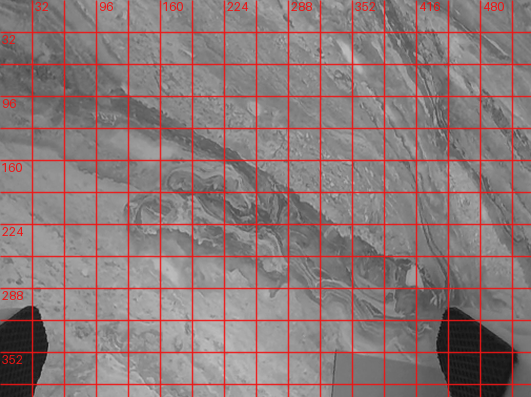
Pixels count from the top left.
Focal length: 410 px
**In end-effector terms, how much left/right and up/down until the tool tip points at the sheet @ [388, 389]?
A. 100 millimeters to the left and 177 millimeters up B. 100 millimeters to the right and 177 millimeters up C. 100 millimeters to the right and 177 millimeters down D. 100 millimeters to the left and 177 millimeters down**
C

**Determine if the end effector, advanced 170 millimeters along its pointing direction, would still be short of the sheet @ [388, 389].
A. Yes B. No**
B

